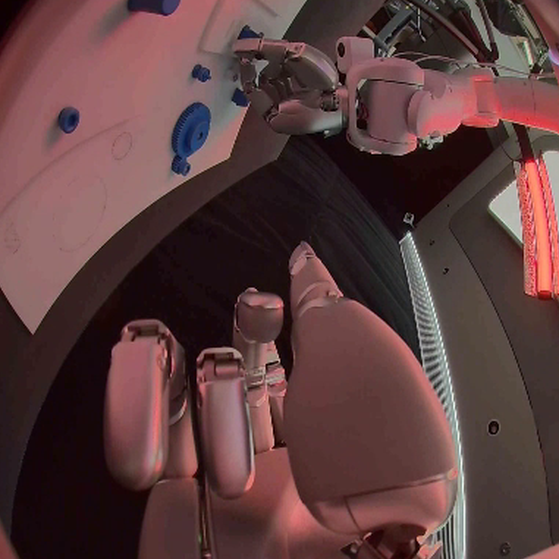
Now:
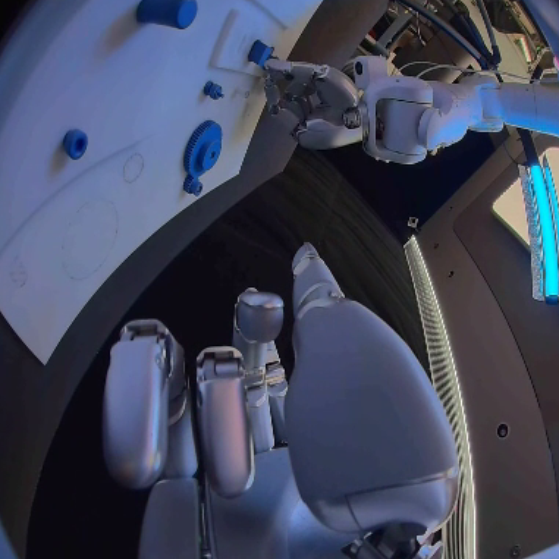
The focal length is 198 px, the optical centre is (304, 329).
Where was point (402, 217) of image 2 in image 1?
[398, 213]
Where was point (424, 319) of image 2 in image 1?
[418, 317]
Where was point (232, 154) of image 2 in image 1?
[222, 137]
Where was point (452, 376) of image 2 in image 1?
[445, 374]
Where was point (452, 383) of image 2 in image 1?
[445, 382]
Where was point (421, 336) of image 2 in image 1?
[415, 333]
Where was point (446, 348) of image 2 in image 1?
[439, 344]
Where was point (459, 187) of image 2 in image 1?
[457, 186]
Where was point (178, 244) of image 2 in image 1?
[167, 225]
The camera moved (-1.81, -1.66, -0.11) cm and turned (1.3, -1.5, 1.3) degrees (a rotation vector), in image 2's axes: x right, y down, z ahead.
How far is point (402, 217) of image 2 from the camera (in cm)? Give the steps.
Same point in image 1: (398, 213)
Lens distortion: too large to triangulate
Depth ≈ 239.3 cm
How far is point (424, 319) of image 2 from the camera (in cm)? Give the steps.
Same point in image 1: (418, 317)
Lens distortion: too large to triangulate
Depth ≈ 184.8 cm
